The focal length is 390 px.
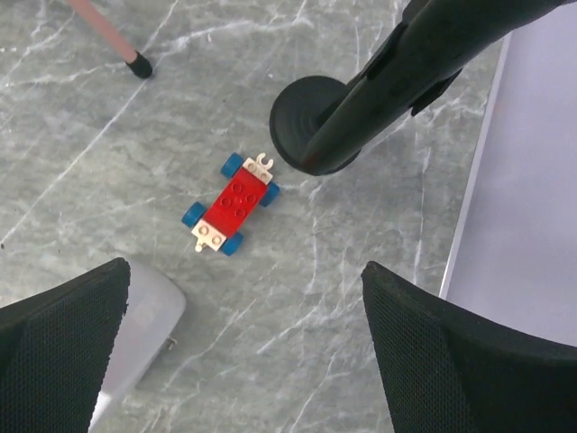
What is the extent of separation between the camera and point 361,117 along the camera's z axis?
9.58 inches

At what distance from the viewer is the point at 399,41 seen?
200 millimetres

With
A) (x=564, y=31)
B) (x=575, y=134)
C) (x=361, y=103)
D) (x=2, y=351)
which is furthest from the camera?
(x=564, y=31)

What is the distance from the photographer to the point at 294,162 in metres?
0.426

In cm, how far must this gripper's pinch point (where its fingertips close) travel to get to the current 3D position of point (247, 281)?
27.7

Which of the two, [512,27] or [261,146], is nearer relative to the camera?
[512,27]

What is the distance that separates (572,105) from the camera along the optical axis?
16.90 inches

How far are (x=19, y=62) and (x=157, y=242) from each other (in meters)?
0.226

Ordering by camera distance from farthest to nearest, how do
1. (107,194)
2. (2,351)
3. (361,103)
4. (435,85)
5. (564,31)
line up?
1. (564,31)
2. (107,194)
3. (361,103)
4. (435,85)
5. (2,351)

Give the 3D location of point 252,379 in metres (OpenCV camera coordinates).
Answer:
(-0.039, 0.174, 0.417)

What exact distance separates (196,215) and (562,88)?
421 mm

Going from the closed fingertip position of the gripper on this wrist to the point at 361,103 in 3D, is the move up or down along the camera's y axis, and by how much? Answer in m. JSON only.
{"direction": "up", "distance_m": 0.085}

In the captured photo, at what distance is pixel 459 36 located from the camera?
178 millimetres

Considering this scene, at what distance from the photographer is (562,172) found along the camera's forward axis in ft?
1.364

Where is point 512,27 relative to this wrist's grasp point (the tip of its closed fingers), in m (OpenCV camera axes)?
(0.110, -0.097, 0.020)

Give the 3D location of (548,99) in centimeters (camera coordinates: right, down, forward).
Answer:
(29.4, -13.3, 46.3)

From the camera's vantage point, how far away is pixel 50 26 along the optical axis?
0.376 meters

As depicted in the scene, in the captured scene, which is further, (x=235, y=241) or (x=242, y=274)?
(x=242, y=274)

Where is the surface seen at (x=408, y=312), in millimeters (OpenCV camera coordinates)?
(30, 24, 101)

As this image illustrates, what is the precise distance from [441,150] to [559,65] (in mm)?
156

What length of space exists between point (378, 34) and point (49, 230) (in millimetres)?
423

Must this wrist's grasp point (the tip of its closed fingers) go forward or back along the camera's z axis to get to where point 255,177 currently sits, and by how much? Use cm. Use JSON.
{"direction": "forward", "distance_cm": 21.8}

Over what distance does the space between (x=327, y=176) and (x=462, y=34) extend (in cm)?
27.4

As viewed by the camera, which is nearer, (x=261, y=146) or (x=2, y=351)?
(x=2, y=351)

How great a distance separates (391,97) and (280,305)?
0.271 meters

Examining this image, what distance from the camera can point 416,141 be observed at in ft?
1.559

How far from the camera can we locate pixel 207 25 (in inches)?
16.40
